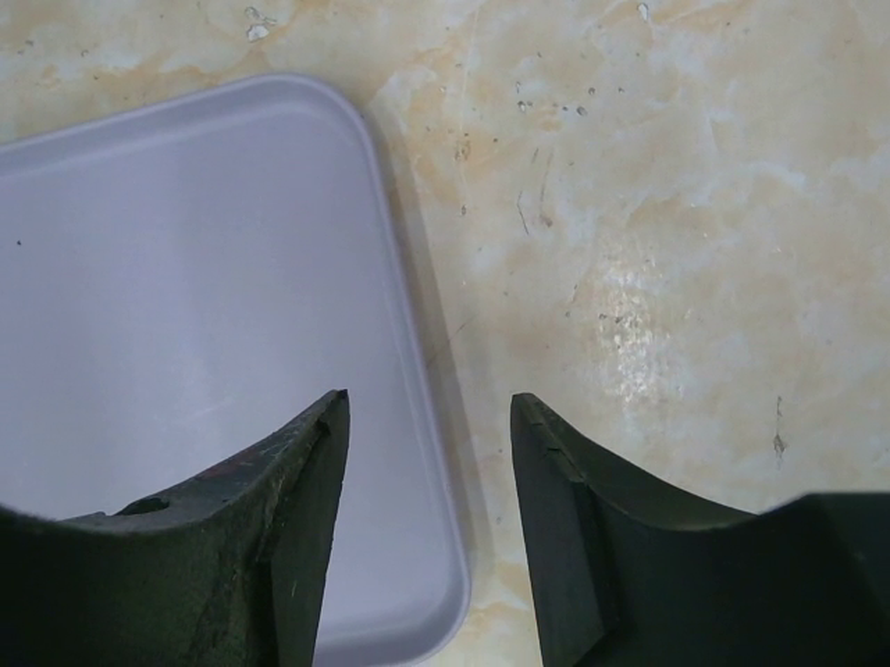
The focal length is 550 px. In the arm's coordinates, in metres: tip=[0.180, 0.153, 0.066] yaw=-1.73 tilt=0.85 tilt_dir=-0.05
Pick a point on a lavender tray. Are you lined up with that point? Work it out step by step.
Lavender tray: pixel (168, 307)
Going straight down, the gripper lands at: (450, 388)
Offset right in the image ≈ -0.108 m
Offset up in the image ≈ 0.028 m
Image right, in the arm's axes = (cos(yaw), sin(yaw)) = (cos(-1.73), sin(-1.73)) = (-0.159, -0.987)
Image up, in the arm's axes = (-sin(yaw), cos(yaw)) = (0.987, -0.159)
Move = offset right · image right + offset up · image up = -0.108 · (-0.159, -0.987) + 0.028 · (0.987, -0.159) = (0.045, 0.102) m
Target = tip + move = (0.180, 0.153) + (0.045, 0.102) = (0.225, 0.255) m
Distance to move = √(0.045² + 0.102²) = 0.111 m
Lined up (within 0.02 m)? 0.111 ≥ 0.02, so no
